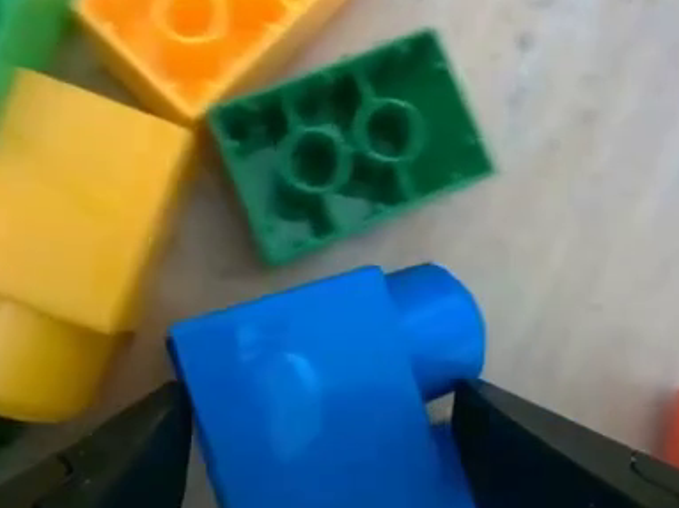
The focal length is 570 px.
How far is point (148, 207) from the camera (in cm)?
9.9
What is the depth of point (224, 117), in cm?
10.7
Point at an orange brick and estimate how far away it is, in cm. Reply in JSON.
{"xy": [201, 25], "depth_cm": 10.9}
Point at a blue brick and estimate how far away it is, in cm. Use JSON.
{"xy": [335, 432], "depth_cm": 9.6}
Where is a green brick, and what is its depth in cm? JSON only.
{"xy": [343, 142], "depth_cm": 11.3}
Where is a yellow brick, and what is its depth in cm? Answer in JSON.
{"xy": [57, 222], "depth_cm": 9.7}
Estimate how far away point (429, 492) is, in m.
0.097
